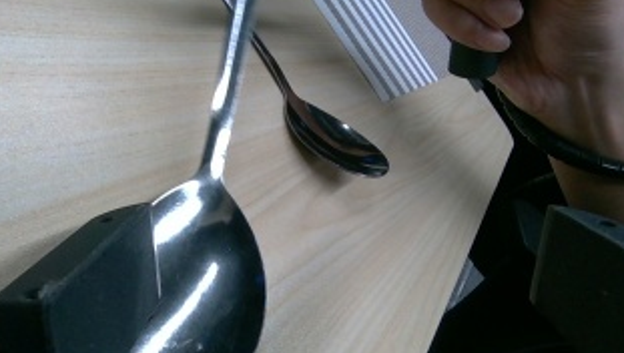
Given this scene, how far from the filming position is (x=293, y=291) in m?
0.133

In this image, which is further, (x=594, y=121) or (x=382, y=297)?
(x=594, y=121)

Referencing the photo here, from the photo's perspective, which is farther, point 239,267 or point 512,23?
point 512,23

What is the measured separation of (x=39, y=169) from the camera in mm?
96

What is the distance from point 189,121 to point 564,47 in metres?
0.182

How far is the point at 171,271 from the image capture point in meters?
0.092

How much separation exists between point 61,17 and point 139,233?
82mm

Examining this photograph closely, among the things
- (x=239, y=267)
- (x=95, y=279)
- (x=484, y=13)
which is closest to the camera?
(x=95, y=279)

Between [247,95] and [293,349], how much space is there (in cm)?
9.5

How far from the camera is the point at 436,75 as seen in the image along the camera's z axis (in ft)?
1.283

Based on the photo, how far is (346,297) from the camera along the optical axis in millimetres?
149

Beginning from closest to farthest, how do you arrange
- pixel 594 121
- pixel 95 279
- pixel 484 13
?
pixel 95 279
pixel 484 13
pixel 594 121

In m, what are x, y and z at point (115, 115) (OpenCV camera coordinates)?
(-0.054, -0.017, 0.119)

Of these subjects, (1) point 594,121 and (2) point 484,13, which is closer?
(2) point 484,13

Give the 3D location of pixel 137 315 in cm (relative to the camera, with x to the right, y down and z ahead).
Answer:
(-3.1, 2.5, 7.6)

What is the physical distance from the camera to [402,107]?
0.287m

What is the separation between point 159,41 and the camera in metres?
0.147

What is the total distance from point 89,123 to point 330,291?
0.290 ft

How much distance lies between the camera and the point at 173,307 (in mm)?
88

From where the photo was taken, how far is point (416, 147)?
269 mm

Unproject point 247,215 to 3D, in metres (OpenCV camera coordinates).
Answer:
(-0.020, 0.012, 0.136)

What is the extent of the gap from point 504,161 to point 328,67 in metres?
0.259

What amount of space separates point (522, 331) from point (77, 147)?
0.434 m
